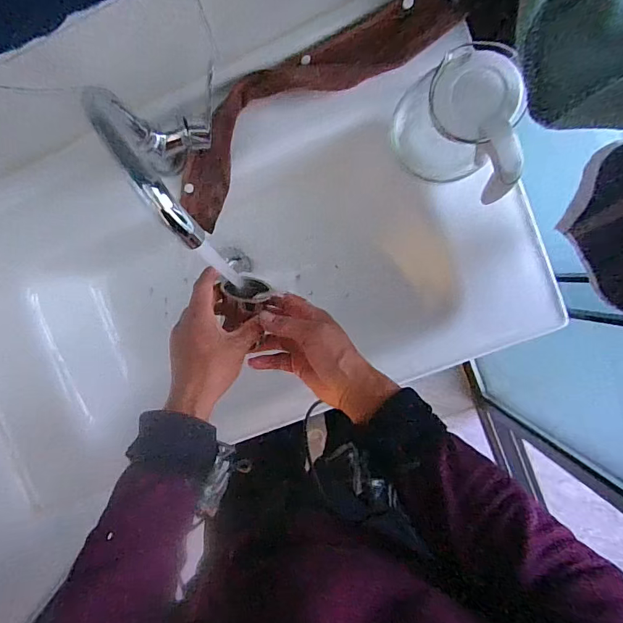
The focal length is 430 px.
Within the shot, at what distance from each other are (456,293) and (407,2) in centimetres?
35.3

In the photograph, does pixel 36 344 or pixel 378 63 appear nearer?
pixel 378 63

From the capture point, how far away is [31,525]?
56.5 centimetres

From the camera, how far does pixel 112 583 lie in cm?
30.3

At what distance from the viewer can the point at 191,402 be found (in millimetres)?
387

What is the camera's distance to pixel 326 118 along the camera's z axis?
0.600m

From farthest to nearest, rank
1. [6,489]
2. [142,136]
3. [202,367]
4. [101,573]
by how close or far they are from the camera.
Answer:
[6,489] → [142,136] → [202,367] → [101,573]

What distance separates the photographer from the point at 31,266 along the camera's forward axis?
59.1cm

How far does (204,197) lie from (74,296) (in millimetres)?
265

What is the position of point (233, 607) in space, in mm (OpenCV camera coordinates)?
(-61, 225, 315)

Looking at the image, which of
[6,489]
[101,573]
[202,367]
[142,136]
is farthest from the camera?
[6,489]

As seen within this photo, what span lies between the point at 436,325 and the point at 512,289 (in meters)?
0.100

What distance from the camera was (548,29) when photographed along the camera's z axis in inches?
16.29

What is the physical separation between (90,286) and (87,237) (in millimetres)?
77

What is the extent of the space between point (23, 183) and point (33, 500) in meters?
0.462

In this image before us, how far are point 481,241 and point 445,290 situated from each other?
0.077 m

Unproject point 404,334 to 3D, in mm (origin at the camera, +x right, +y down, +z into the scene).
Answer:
(128, 35, 651)

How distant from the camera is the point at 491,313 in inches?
23.73

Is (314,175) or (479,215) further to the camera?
(314,175)

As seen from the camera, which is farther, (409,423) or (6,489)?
(6,489)

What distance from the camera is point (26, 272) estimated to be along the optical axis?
1.935 ft

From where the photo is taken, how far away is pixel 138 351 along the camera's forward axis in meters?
0.702

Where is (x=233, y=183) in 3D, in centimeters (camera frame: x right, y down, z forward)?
(-12.7, -19.9, 66.7)
